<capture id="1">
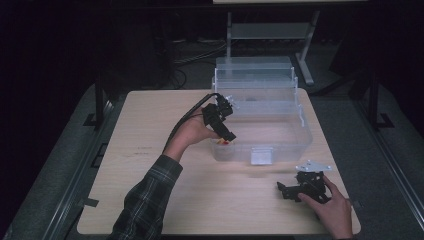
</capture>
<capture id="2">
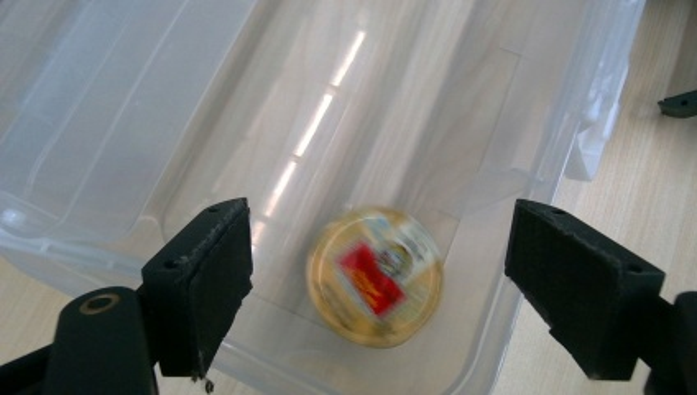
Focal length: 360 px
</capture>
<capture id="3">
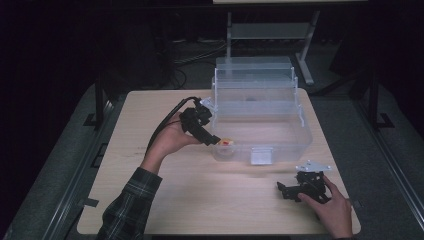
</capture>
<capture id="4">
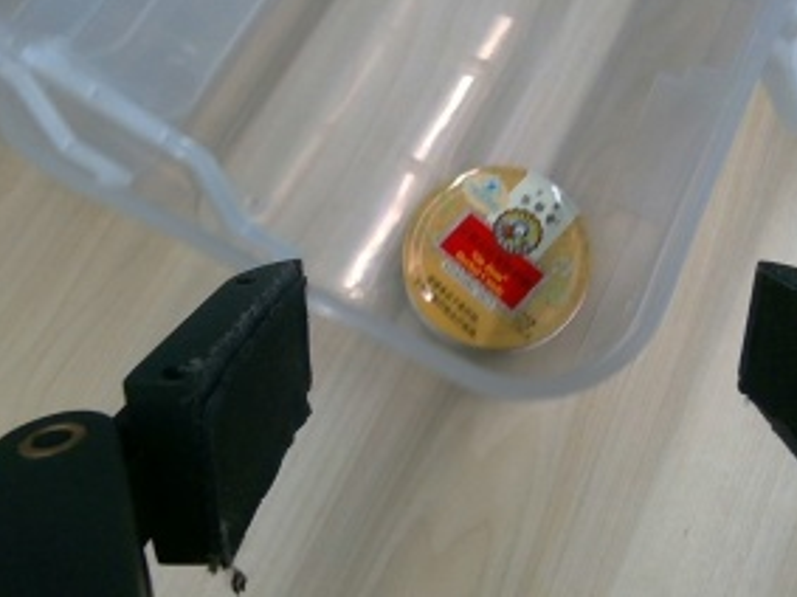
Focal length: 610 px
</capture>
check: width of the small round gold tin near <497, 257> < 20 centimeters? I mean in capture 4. yep
